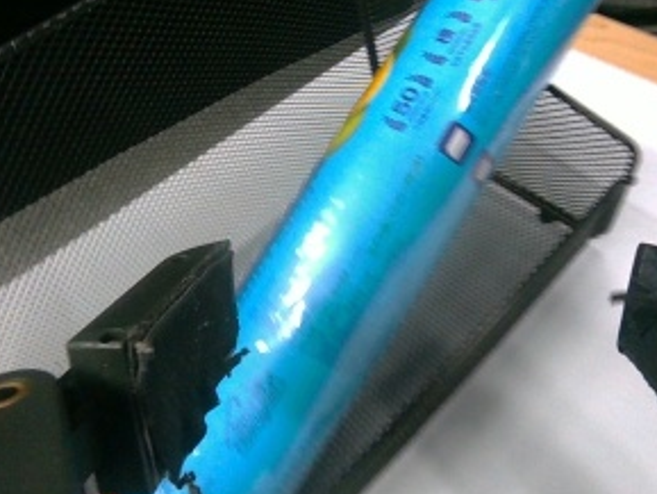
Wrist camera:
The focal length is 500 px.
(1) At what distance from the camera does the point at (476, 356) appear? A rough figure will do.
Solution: 22 cm
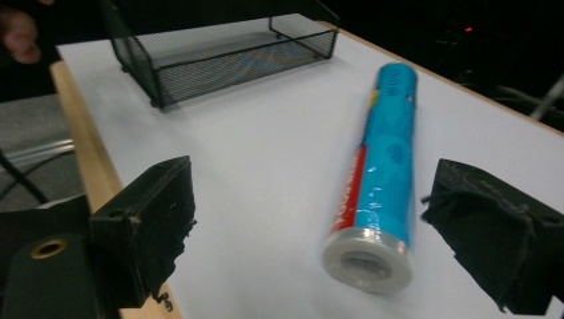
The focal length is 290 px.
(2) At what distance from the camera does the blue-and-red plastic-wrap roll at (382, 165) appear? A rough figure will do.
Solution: 23 cm
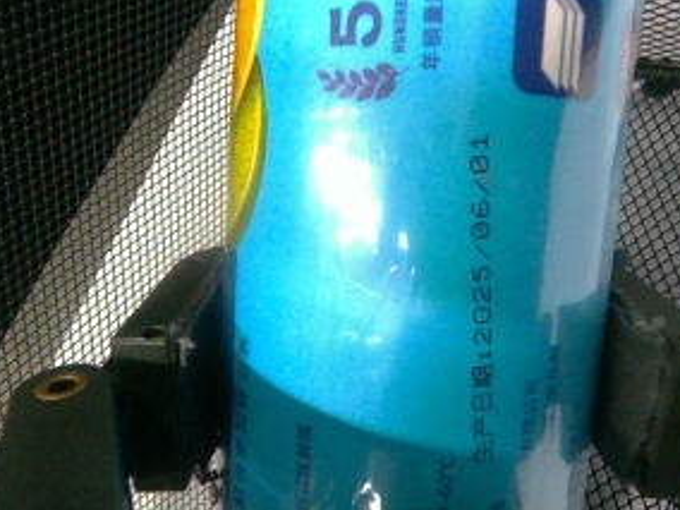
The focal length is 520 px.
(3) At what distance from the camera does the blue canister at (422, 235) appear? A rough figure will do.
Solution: 5 cm
